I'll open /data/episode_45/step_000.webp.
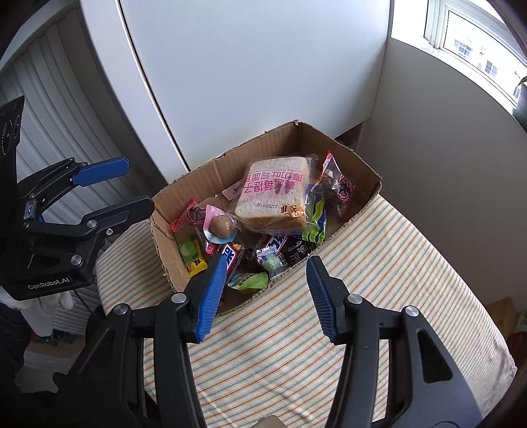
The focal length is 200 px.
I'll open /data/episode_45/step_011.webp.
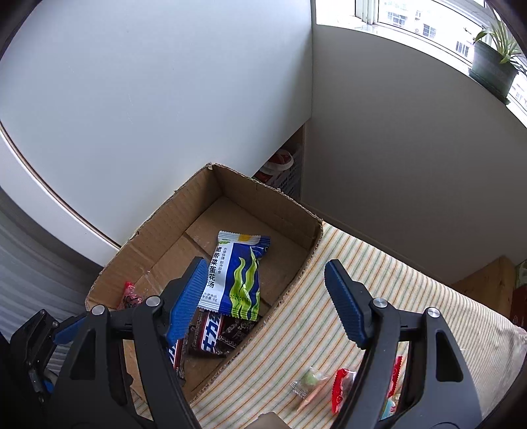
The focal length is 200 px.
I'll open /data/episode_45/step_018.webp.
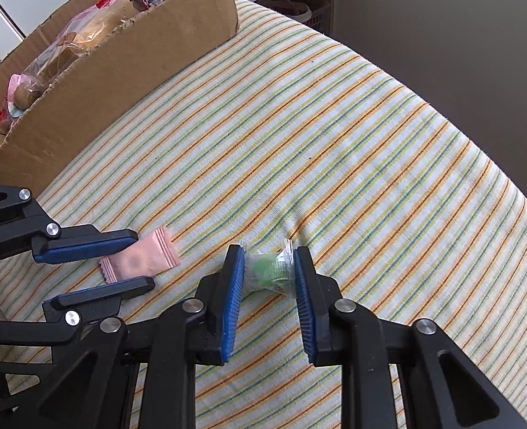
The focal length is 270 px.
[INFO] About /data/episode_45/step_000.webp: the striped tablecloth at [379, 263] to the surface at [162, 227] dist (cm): 27.8
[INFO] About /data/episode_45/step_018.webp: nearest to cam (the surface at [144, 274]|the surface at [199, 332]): surface at [199, 332]
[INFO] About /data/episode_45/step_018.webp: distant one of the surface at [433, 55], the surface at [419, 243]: surface at [433, 55]
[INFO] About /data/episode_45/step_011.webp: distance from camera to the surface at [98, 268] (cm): 21.3
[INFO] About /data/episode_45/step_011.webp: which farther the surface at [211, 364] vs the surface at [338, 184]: surface at [338, 184]
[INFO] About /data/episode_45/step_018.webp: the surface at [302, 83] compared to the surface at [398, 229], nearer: surface at [398, 229]
